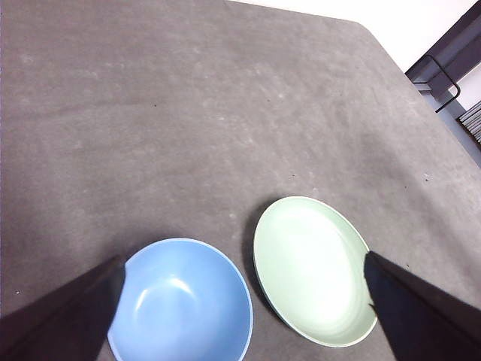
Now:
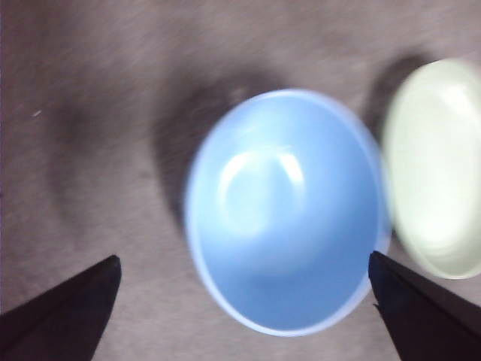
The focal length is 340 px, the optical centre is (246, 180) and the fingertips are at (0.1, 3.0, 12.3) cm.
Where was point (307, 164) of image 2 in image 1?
[197, 286]
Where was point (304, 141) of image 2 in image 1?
[191, 269]
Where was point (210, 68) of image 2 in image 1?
[127, 241]
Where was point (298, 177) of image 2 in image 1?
[192, 296]
